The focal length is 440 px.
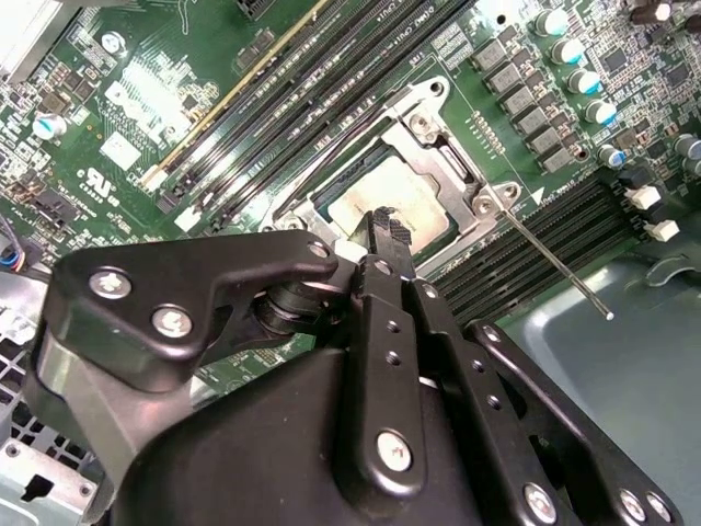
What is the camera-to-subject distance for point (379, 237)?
152 mm

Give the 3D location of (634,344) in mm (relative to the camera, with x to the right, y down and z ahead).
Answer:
(118, 35, 177)

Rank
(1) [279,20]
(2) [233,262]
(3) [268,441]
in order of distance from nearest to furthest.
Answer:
1. (3) [268,441]
2. (2) [233,262]
3. (1) [279,20]

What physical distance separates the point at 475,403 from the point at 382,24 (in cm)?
13.6

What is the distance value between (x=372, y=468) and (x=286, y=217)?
140 millimetres

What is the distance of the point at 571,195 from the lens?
0.613 feet

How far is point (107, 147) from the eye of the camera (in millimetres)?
180

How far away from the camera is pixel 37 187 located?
18.8 centimetres

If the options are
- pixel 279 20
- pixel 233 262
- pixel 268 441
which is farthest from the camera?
pixel 279 20

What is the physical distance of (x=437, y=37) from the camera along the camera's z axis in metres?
0.160

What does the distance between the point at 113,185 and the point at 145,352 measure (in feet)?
0.484

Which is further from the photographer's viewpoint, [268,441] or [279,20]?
[279,20]

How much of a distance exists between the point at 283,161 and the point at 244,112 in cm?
2.4

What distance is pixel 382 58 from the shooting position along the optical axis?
16.3cm

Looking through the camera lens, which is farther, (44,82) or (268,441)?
(44,82)

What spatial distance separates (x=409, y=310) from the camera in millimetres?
124

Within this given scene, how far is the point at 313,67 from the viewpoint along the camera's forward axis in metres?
0.164

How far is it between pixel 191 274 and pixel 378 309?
43mm

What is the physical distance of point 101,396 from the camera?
6.7 cm

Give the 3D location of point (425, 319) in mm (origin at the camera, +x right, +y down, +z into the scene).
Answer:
(20, 16, 114)

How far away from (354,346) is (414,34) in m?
0.120

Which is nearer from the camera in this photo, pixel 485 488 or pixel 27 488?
pixel 485 488

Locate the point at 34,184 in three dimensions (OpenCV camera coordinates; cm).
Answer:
(-13.7, -3.3, 18.8)
